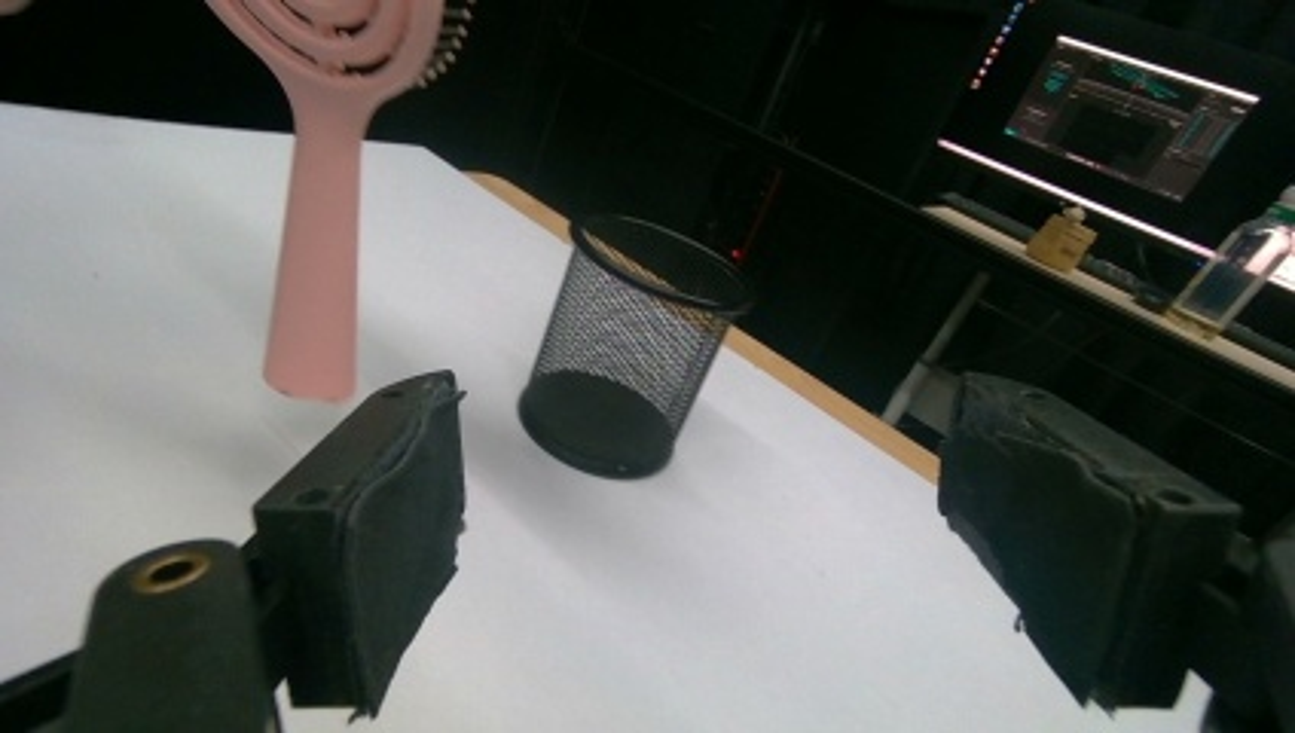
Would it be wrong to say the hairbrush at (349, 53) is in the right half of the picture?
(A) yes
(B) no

(A)

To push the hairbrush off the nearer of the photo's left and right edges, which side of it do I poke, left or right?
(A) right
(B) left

(A)

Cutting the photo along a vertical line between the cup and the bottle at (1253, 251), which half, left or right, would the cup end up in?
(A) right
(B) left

(B)

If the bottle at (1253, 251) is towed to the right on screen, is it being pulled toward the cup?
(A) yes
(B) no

(B)

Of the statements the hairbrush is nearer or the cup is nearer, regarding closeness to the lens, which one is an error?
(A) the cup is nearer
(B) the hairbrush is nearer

(A)

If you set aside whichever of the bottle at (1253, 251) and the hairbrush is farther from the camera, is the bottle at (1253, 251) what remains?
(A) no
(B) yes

(A)

